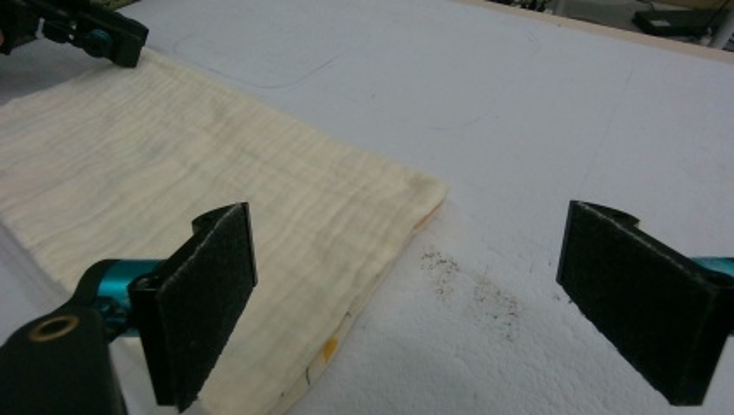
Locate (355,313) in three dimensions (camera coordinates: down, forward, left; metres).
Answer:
(0.045, 0.159, 0.005)

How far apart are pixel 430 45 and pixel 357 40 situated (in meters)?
0.064

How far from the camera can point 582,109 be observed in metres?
0.252

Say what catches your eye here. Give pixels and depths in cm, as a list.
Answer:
- cloth (173,163): 22.7 cm

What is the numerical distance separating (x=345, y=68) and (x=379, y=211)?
15.3 cm

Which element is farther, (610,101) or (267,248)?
(610,101)

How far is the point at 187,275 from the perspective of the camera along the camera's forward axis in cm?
7.0

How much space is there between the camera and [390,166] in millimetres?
219

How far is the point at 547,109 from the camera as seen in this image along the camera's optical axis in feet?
0.832

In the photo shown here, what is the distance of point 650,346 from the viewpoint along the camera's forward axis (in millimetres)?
70

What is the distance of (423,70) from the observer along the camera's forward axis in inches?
11.53

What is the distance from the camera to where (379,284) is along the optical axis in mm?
168

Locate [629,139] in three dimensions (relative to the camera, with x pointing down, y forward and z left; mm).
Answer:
(-42, 230, -162)

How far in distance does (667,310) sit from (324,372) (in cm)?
11.3

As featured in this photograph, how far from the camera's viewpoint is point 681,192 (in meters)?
0.200

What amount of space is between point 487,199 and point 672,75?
204 millimetres

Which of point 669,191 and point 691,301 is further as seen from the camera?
point 669,191

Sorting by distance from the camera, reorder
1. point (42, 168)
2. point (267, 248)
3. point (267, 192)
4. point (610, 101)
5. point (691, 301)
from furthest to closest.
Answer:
point (610, 101)
point (42, 168)
point (267, 192)
point (267, 248)
point (691, 301)
